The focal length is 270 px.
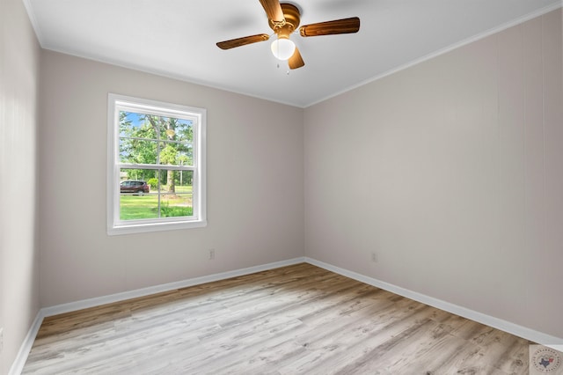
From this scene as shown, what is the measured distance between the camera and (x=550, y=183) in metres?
2.08

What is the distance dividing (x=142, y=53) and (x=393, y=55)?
2589mm

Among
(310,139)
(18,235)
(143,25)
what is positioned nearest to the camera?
(18,235)

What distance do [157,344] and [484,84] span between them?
11.8 feet

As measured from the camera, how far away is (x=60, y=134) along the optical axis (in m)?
2.68

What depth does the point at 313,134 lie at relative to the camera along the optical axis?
4.33 m

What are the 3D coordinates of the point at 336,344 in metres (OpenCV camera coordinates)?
(0.44, 1.25, 2.14)

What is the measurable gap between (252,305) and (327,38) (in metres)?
2.76

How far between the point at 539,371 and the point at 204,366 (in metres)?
2.28

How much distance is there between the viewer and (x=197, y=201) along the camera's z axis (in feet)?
11.7

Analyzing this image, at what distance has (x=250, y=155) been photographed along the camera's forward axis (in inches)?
155

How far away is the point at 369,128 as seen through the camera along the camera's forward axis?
3.46 meters

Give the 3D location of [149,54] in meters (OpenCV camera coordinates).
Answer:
(-1.35, -1.37, 2.77)

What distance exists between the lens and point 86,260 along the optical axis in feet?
9.20

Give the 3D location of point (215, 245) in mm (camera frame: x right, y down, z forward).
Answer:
(-895, 777, 3623)

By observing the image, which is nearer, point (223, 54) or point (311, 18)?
point (311, 18)

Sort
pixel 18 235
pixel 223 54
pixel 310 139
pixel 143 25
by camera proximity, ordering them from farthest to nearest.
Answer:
pixel 310 139, pixel 223 54, pixel 143 25, pixel 18 235

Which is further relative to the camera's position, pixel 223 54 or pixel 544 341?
pixel 223 54

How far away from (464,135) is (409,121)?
1.99ft

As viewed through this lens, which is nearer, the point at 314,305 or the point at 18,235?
the point at 18,235

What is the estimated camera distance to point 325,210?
162 inches

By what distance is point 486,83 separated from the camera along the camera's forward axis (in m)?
2.42

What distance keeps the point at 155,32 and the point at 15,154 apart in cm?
146
